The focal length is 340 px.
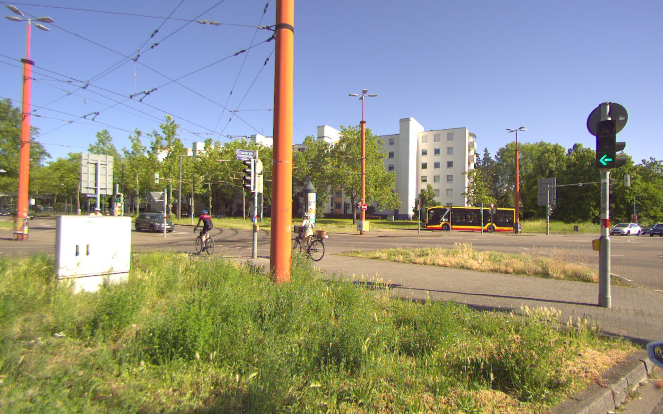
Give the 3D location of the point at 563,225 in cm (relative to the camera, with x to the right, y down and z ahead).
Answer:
(3397, 225, 5035)

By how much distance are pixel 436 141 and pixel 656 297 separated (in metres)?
68.2

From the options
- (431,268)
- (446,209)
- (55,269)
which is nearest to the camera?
(55,269)

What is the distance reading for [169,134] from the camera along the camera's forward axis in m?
44.1

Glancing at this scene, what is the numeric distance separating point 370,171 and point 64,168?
6386 cm

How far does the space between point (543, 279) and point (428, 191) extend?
52.8m

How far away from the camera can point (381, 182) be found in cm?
5439

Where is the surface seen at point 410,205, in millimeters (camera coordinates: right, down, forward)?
(15692, -781, 70126)

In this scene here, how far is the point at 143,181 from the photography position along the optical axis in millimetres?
71845

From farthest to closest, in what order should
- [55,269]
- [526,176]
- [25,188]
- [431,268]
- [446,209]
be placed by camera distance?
[526,176] → [446,209] → [25,188] → [431,268] → [55,269]

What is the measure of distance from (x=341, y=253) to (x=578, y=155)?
212ft

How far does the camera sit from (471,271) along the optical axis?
9.17 m

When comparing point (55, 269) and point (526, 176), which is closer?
point (55, 269)

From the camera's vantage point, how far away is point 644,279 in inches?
336

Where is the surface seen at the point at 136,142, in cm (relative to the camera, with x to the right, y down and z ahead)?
(-2956, -968, 5090)

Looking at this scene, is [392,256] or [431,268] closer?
[431,268]

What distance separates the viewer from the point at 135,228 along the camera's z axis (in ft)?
97.2

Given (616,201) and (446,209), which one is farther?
(616,201)

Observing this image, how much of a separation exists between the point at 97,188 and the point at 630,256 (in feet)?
118

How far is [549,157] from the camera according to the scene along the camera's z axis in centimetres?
7337

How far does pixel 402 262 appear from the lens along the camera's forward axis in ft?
35.8

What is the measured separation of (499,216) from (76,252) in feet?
164

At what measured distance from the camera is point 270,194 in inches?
282
